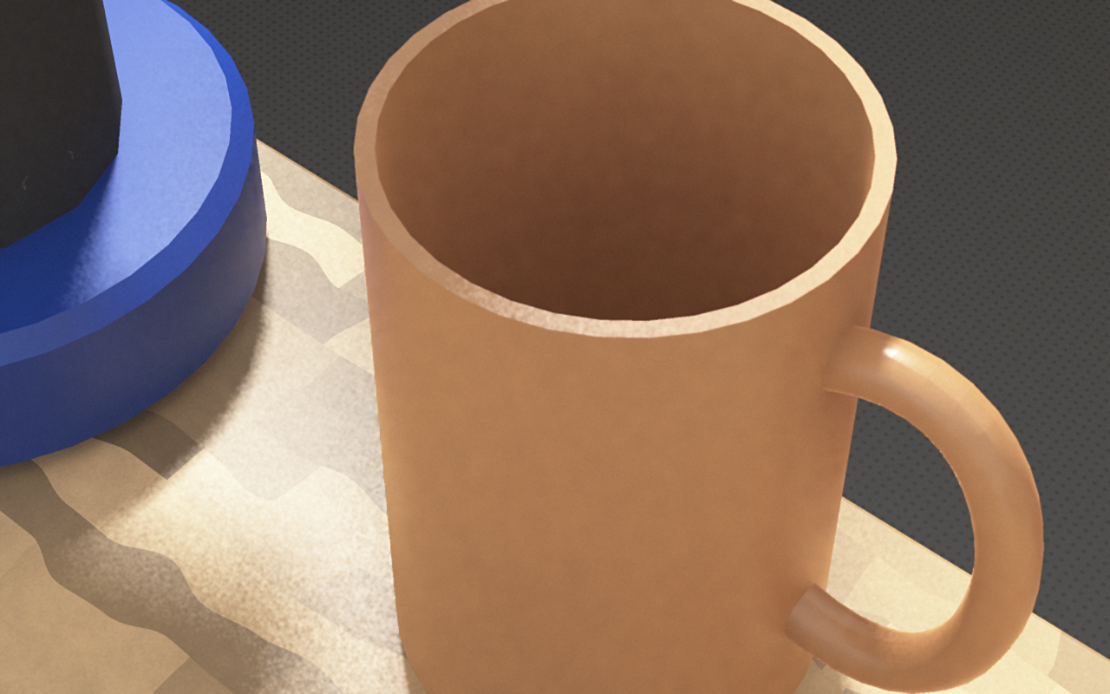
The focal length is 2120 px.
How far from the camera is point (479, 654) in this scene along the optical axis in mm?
347

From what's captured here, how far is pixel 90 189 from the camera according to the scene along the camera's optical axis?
410mm

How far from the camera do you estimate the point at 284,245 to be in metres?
0.449

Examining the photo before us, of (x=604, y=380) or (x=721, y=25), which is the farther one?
(x=721, y=25)

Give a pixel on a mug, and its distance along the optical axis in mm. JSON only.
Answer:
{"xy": [661, 433], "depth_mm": 295}

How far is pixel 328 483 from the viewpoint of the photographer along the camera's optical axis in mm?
406

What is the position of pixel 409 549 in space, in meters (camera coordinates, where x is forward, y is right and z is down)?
(0.346, -0.024, 0.033)

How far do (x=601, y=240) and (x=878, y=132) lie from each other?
77 mm

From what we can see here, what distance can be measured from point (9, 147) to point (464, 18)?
10.6 cm

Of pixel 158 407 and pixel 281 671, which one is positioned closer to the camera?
pixel 281 671

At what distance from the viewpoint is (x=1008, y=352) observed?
1665 millimetres

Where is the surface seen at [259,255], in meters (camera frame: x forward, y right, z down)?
(0.437, -0.061, -0.019)

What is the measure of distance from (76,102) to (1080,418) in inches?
52.09

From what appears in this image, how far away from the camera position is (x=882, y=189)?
299 mm

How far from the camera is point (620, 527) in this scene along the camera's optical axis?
310 mm

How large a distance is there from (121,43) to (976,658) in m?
0.222

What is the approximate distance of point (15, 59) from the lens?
375mm

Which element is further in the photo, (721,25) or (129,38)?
(129,38)
